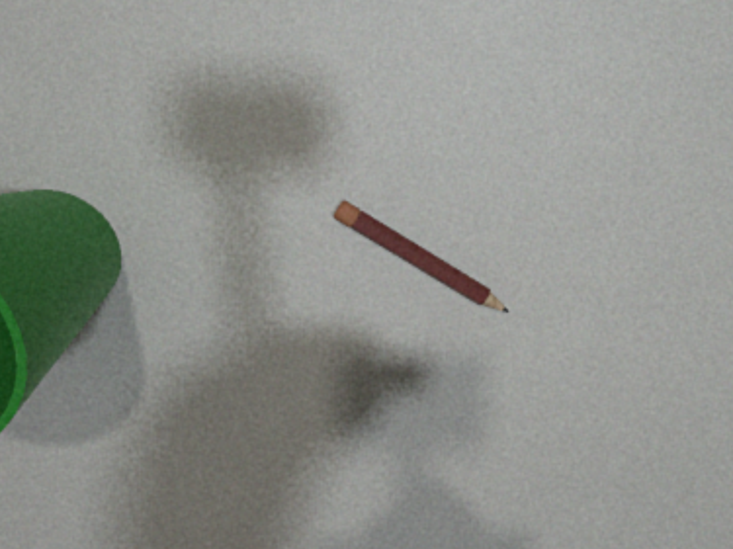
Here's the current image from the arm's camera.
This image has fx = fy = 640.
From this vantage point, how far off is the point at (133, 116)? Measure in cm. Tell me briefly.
The camera is separated from the point at (133, 116) by 29.5 centimeters.
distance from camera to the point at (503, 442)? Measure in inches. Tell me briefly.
The point at (503, 442) has a depth from the camera of 13.4 inches.
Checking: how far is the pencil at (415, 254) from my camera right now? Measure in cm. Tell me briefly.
The pencil at (415, 254) is at a depth of 30.0 centimeters.
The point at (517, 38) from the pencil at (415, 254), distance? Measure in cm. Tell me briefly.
Taking depth into account, the point at (517, 38) and the pencil at (415, 254) are 10.8 centimeters apart.
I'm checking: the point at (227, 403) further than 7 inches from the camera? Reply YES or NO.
YES.
